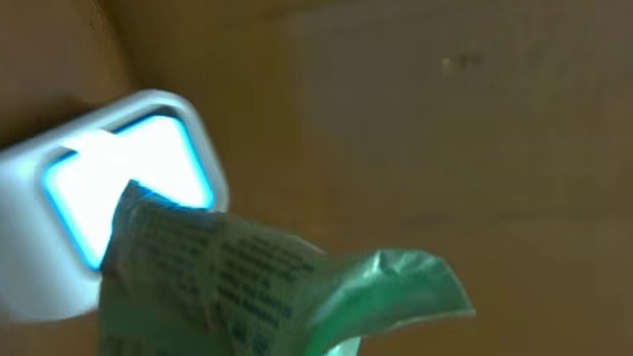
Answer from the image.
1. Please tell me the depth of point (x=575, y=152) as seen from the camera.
0.28 metres
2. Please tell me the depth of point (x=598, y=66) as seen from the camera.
0.26 metres
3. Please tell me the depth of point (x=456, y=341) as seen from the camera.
0.37 metres
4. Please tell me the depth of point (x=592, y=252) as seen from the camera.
0.30 metres
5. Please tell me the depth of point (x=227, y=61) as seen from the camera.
0.35 metres
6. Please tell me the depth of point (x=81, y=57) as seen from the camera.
0.32 metres
